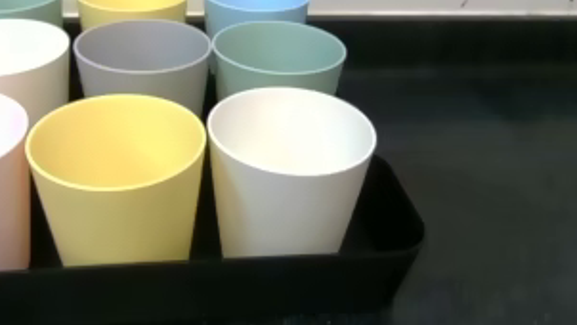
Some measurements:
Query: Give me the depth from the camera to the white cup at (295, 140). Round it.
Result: 31 cm.
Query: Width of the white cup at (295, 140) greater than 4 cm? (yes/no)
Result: Yes.
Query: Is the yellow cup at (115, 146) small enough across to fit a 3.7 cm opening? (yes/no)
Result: No.
